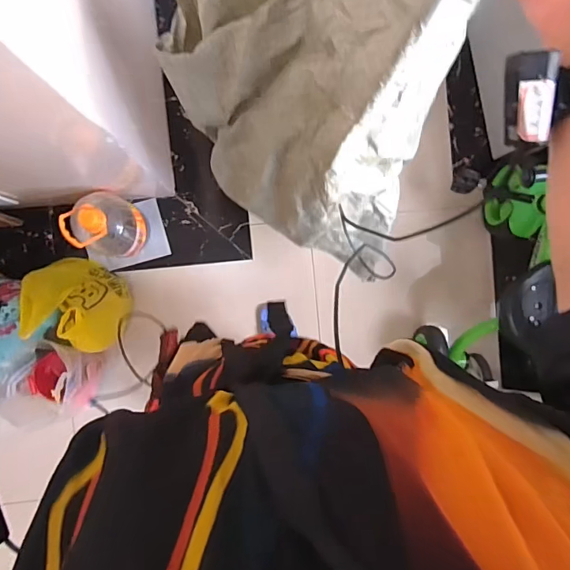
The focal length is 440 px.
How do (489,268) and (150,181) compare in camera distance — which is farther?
(489,268)

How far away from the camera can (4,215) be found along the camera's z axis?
123.0cm

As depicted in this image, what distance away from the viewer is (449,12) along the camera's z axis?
692 millimetres

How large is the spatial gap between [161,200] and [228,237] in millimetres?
231

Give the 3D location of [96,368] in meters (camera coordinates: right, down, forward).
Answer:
(-0.539, 0.239, 1.268)

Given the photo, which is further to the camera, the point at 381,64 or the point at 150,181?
the point at 150,181

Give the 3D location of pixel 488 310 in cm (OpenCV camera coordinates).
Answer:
(68.9, 8.7, 150.1)

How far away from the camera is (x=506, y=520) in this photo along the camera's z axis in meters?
0.203

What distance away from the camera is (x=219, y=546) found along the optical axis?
0.208 meters

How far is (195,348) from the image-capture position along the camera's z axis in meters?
0.734

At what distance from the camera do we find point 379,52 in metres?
0.450

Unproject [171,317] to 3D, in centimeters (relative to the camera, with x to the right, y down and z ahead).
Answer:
(-38.0, 11.0, 148.6)

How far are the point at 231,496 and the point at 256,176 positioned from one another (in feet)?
2.008

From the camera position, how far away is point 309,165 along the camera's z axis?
0.647m

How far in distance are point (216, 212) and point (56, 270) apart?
48.0 centimetres

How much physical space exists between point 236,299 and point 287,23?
3.231 feet

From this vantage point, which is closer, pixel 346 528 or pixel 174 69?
pixel 346 528

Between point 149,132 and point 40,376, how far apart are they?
77.6cm

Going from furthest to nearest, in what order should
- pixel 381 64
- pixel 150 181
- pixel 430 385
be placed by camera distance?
pixel 150 181 → pixel 381 64 → pixel 430 385

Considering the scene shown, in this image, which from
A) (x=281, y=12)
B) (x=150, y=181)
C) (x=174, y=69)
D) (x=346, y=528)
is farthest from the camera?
(x=150, y=181)

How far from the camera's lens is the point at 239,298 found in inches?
56.54

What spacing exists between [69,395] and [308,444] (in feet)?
3.516

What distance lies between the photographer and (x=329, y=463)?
24.1cm
